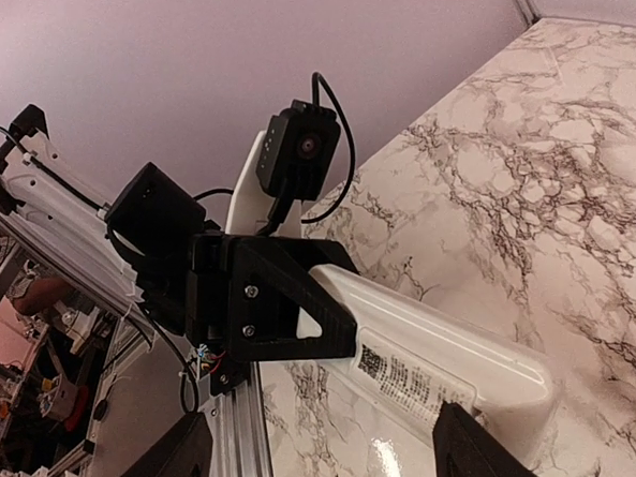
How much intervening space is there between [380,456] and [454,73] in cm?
63.0

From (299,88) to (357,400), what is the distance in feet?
1.57

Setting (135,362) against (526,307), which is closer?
(526,307)

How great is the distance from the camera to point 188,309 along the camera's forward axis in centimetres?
20.3

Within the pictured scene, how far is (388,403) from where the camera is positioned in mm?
128

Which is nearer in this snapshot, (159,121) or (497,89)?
(497,89)

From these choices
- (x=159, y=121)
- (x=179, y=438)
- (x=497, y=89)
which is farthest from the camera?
(x=159, y=121)

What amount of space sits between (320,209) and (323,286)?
422 millimetres

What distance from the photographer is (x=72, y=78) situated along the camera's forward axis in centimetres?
48.0

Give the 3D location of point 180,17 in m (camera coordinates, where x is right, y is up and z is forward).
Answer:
(-0.214, 0.346, 0.481)

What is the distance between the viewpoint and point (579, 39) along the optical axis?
40.1cm

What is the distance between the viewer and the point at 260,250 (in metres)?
0.18

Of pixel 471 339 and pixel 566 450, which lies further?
pixel 566 450

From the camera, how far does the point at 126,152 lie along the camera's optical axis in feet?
1.85

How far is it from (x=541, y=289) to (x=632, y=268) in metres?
0.08

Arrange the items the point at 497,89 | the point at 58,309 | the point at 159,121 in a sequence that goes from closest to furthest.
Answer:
the point at 497,89
the point at 159,121
the point at 58,309

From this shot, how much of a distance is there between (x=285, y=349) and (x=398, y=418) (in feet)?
0.21

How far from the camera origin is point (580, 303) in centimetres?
22.6

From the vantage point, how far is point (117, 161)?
568mm

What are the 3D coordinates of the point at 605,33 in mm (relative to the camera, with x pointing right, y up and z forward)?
(420, 300, 368)

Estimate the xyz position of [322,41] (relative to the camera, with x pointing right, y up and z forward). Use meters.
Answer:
(0.007, 0.321, 0.545)

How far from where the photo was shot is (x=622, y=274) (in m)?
0.21

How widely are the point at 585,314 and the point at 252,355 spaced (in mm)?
233
